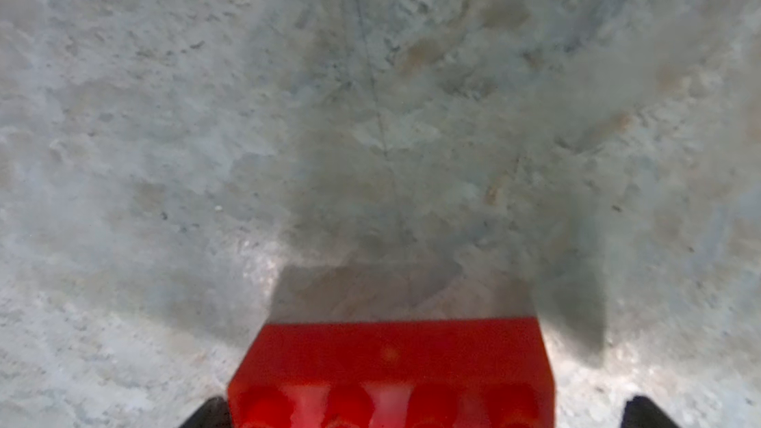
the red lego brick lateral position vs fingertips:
Left: 0.008 m.
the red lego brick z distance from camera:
0.087 m.
